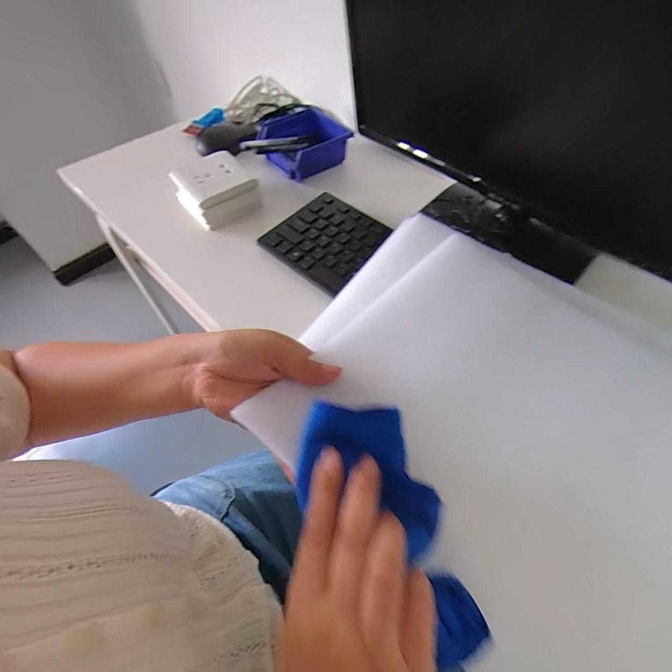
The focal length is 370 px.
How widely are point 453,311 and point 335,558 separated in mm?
210

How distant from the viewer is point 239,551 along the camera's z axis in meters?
0.391

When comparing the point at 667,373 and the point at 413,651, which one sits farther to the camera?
the point at 667,373

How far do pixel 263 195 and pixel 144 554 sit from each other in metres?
0.438

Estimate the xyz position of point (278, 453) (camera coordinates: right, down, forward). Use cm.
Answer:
(-3.9, 8.0, 24.9)

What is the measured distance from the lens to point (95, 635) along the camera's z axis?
0.185 meters

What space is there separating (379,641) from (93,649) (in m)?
0.140

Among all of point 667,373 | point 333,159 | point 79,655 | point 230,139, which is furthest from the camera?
point 230,139

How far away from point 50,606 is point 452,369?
0.283 metres

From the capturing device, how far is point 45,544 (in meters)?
0.195

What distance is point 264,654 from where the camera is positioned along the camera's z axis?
1.067 ft

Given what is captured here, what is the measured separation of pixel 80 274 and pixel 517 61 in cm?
168.0

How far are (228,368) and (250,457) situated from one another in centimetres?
34.4

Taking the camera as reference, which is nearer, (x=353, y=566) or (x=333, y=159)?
(x=353, y=566)

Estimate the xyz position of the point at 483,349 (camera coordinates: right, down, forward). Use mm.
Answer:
(124, 11, 308)

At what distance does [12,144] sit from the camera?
835 mm

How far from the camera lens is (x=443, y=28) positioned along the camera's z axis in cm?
43.3

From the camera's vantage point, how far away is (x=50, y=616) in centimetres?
17.4

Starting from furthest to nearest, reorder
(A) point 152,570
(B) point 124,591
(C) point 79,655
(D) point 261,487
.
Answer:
(D) point 261,487 → (A) point 152,570 → (B) point 124,591 → (C) point 79,655

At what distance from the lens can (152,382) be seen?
0.953 feet

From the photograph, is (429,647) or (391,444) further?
(391,444)

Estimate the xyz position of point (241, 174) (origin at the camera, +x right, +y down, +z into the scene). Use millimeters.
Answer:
(-123, -211, 481)

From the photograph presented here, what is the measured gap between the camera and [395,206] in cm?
54.0
